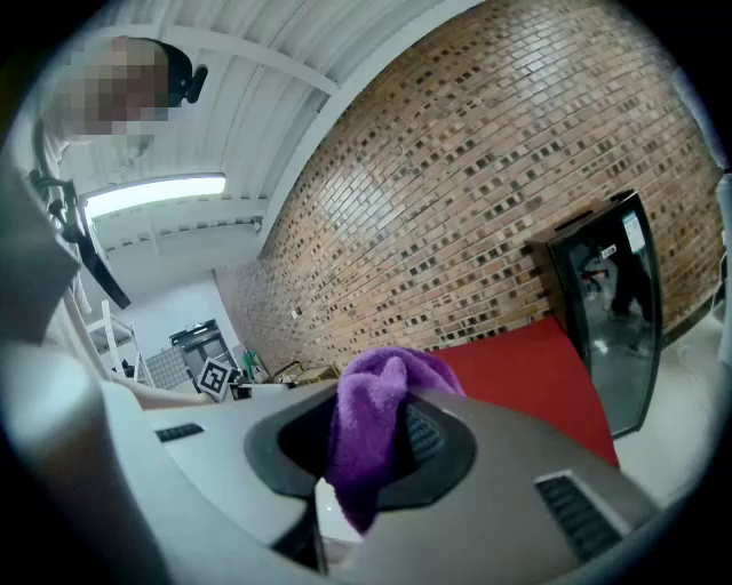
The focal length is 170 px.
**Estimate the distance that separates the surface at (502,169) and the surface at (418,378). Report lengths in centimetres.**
About 104.4 cm.

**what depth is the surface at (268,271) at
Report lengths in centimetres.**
Approximately 226.2 cm.

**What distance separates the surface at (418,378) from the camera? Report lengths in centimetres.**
9.7 cm or so.

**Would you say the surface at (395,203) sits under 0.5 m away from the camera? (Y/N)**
N

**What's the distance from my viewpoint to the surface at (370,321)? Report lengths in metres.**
About 1.390 m from the camera.

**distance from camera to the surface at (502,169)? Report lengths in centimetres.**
About 60.4 cm from the camera.

